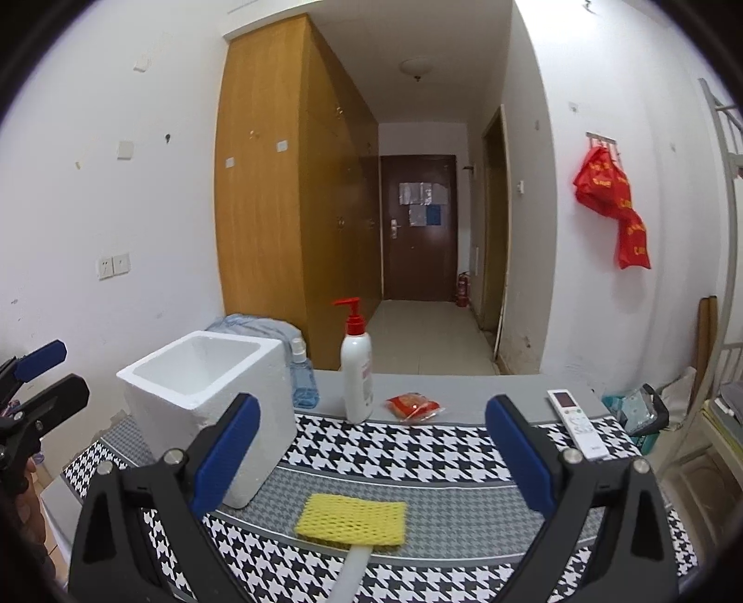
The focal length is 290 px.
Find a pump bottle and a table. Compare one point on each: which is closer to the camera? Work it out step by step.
Pump bottle: at (356, 371), depth ≈ 41.0 cm
Table: at (465, 469), depth ≈ 32.7 cm
Depths: 32.7 < 41.0
Answer: table
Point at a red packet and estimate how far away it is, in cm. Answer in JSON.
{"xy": [412, 406], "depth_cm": 44.0}
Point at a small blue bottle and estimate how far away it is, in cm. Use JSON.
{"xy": [302, 376], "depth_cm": 47.0}
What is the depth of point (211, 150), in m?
1.308
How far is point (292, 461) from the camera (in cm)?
35.4
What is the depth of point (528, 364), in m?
1.440
